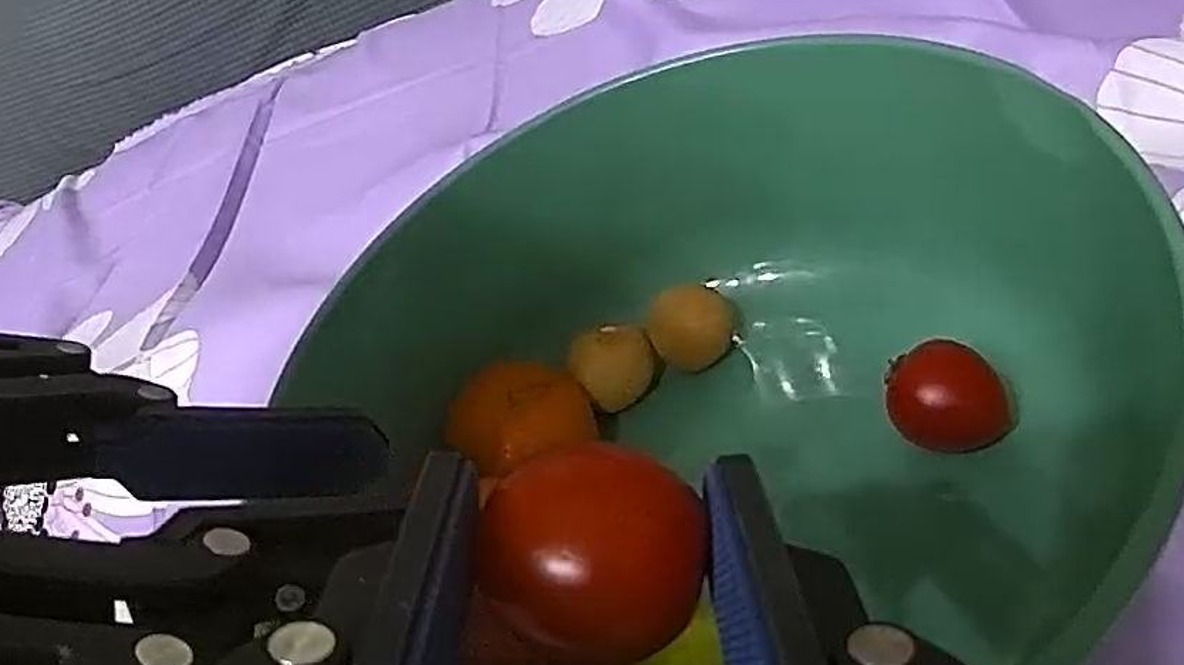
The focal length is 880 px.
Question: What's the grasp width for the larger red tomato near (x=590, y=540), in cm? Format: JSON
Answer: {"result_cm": 2.9}

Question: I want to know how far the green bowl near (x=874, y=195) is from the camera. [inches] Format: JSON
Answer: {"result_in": 9.4}

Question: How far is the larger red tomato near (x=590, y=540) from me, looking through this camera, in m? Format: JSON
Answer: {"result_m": 0.104}

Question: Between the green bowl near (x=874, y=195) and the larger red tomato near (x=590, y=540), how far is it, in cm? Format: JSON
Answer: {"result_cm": 16.4}

